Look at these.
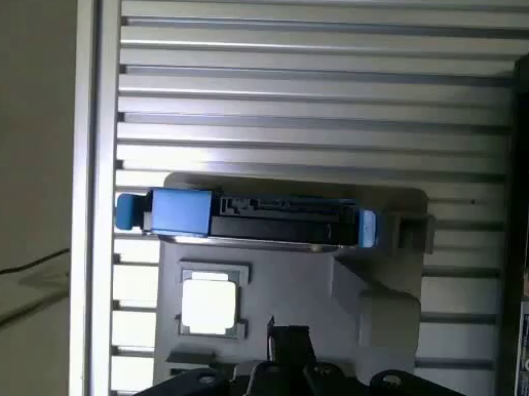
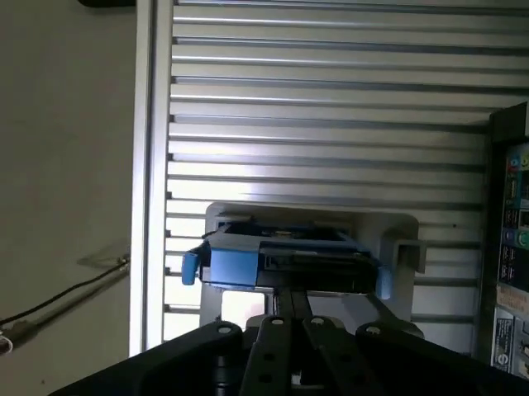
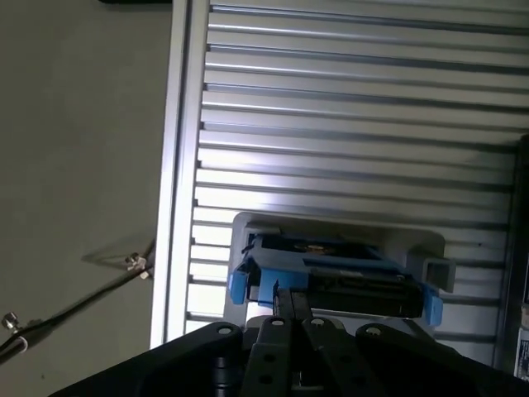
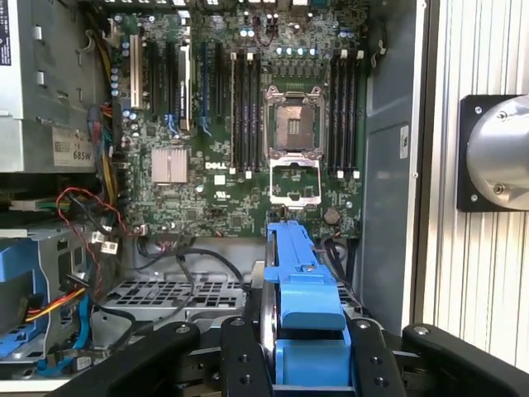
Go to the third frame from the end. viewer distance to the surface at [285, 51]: 33.0 centimetres
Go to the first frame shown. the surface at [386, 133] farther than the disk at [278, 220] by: 15.6 centimetres
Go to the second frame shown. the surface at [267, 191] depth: 33.5 centimetres
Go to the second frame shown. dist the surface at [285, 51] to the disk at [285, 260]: 23.7 centimetres
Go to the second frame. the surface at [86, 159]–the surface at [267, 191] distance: 104.5 centimetres
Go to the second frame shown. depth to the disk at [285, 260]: 18.3 centimetres
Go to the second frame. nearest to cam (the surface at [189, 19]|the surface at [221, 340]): the surface at [221, 340]
